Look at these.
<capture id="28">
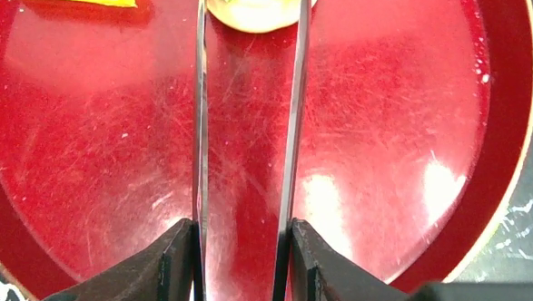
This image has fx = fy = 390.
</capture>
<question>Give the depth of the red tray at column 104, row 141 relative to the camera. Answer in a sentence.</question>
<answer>Relative to the camera, the red tray at column 104, row 141 sits at a depth of 215 mm.</answer>
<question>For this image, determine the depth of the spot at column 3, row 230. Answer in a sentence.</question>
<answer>The distance between the lens and the spot at column 3, row 230 is 200 mm.</answer>
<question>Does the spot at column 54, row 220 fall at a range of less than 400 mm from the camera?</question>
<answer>yes</answer>
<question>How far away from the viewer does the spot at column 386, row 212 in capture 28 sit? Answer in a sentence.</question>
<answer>The scene depth at the spot at column 386, row 212 in capture 28 is 208 mm.</answer>
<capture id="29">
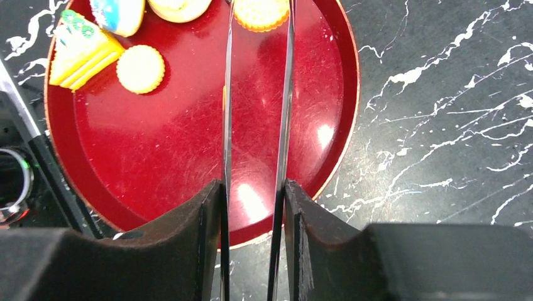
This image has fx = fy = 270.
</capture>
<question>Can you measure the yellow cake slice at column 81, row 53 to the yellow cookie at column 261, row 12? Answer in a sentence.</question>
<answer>Between the yellow cake slice at column 81, row 53 and the yellow cookie at column 261, row 12, the distance is 181 mm.</answer>
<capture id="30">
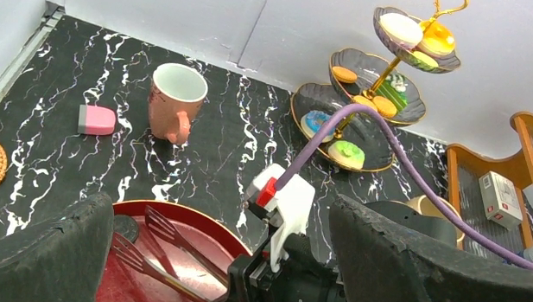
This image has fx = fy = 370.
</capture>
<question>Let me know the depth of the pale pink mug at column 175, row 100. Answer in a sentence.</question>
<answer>In this image, the depth of the pale pink mug at column 175, row 100 is roughly 509 mm.</answer>
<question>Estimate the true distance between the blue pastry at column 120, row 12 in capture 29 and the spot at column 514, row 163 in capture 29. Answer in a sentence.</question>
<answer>The vector from the blue pastry at column 120, row 12 in capture 29 to the spot at column 514, row 163 in capture 29 has a length of 366 mm.</answer>
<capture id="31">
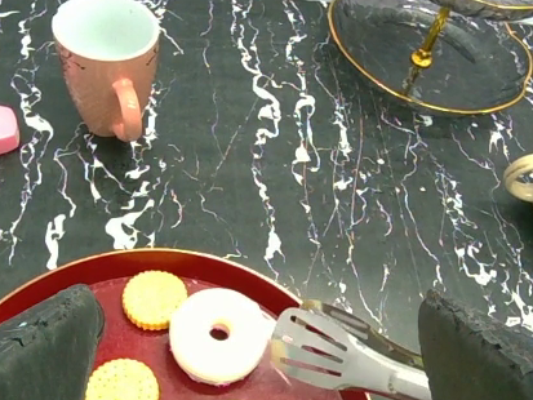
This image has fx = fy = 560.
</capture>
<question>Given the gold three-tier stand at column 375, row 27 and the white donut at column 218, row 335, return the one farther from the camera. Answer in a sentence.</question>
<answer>Of the gold three-tier stand at column 375, row 27 and the white donut at column 218, row 335, the one with the larger depth is the gold three-tier stand.</answer>
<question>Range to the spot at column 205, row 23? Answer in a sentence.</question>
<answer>The depth of the spot at column 205, row 23 is 634 mm.</answer>
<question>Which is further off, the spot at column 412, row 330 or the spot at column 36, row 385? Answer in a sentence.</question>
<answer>Of the spot at column 412, row 330 and the spot at column 36, row 385, the one farther from the camera is the spot at column 412, row 330.</answer>
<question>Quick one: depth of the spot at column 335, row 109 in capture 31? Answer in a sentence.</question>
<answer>From the look of it, the spot at column 335, row 109 in capture 31 is 589 mm from the camera.</answer>
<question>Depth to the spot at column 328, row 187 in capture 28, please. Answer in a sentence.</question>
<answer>From the lens, the spot at column 328, row 187 in capture 28 is about 210 mm away.</answer>
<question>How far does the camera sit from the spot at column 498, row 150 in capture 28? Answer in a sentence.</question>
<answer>The spot at column 498, row 150 in capture 28 appears at a camera distance of 201 mm.</answer>
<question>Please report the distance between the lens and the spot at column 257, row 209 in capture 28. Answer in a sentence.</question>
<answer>Looking through the camera, the spot at column 257, row 209 in capture 28 is about 209 mm away.</answer>
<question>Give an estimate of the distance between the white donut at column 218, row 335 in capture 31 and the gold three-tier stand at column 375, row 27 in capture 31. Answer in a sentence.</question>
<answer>distance from the white donut at column 218, row 335 in capture 31 to the gold three-tier stand at column 375, row 27 in capture 31 is roughly 442 mm</answer>
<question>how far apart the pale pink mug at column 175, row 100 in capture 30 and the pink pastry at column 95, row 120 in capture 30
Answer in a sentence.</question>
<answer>Taking depth into account, the pale pink mug at column 175, row 100 in capture 30 and the pink pastry at column 95, row 120 in capture 30 are 129 mm apart.</answer>
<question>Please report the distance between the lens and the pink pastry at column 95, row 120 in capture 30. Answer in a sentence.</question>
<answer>From the lens, the pink pastry at column 95, row 120 in capture 30 is about 527 mm away.</answer>
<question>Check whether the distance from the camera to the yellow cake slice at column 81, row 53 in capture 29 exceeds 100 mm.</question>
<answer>yes</answer>
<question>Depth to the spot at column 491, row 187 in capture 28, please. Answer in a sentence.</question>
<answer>The picture puts the spot at column 491, row 187 in capture 28 at a depth of 196 mm.</answer>
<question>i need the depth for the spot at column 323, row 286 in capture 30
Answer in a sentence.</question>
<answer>The scene depth at the spot at column 323, row 286 in capture 30 is 303 mm.</answer>
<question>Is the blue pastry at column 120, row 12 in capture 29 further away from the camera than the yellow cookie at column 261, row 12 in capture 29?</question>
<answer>yes</answer>
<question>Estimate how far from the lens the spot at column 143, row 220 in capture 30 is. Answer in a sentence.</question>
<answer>The picture puts the spot at column 143, row 220 in capture 30 at a depth of 477 mm.</answer>
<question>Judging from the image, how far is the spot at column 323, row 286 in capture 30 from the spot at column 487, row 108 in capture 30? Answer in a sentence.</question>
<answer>The actual distance between the spot at column 323, row 286 in capture 30 and the spot at column 487, row 108 in capture 30 is close to 781 mm.</answer>
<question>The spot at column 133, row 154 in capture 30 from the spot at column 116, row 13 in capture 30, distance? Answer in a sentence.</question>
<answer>The spot at column 116, row 13 in capture 30 lies at a distance from the spot at column 133, row 154 in capture 30 of about 335 mm.</answer>
